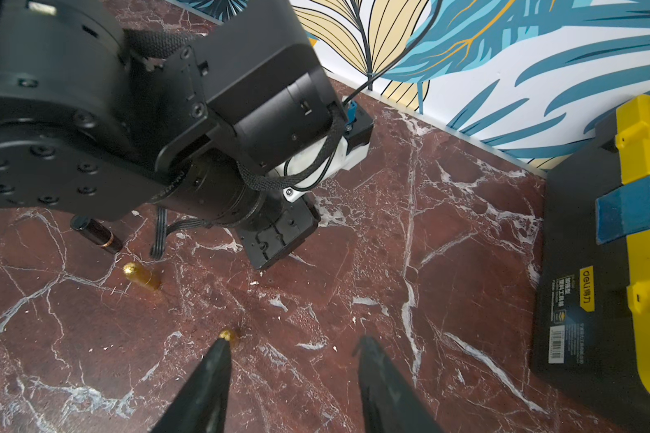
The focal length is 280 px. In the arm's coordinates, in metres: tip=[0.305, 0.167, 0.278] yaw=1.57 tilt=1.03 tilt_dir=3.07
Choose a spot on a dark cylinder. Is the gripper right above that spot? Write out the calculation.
Dark cylinder: at (87, 226)
Spot straight below the gripper: (266, 370)
Offset right in the picture ≈ -0.202 m
Offset up in the picture ≈ 0.119 m
Picture right, in the arm's axes = (cos(yaw), sin(yaw)) = (cos(1.57), sin(1.57)) = (0.001, 1.000)
Picture up, in the arm's axes = (-sin(yaw), cos(yaw)) = (-1.000, 0.001)
Move = offset right · picture right + offset up · picture up = -0.202 · (0.001, 1.000) + 0.119 · (-1.000, 0.001) = (-0.119, -0.202) m
Goal = tip + move = (0.305, 0.167) + (-0.119, -0.202) = (0.186, -0.035) m
Length of the move = √((-0.119)² + (-0.202)²) = 0.234 m
Lined up (within 0.02 m)? 0.234 ≥ 0.02, so no
